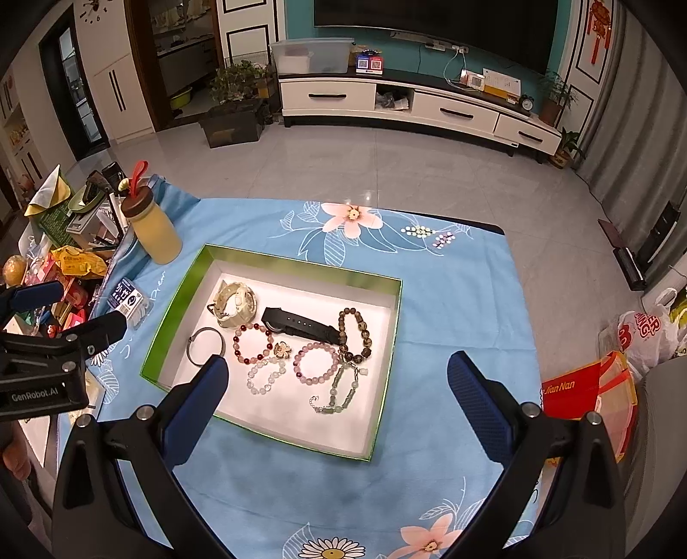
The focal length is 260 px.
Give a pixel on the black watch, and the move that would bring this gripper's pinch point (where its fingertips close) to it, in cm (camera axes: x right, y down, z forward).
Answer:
[296, 323], offset (-5.5, 1.8, 19.8)

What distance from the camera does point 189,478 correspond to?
0.750ft

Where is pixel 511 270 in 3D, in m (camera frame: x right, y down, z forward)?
(0.313, -0.017, 0.409)

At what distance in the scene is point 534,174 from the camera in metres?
1.45

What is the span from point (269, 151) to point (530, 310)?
5.323ft

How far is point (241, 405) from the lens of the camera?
293 millimetres

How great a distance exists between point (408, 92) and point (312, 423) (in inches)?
71.85

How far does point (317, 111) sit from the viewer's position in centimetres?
147.2

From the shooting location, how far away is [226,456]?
254 mm

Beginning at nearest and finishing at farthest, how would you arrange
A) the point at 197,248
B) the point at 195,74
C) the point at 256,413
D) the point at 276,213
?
the point at 256,413
the point at 197,248
the point at 276,213
the point at 195,74

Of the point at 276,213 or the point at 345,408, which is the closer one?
the point at 345,408

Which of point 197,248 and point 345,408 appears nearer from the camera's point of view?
point 345,408

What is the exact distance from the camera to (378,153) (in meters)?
1.42

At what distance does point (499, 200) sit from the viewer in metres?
1.25

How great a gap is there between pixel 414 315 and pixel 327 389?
0.16 m

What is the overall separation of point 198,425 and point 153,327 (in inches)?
14.29

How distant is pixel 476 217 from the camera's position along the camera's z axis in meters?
1.16

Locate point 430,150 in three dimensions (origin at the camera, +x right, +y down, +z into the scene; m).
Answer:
(0.582, -0.822, 1.470)
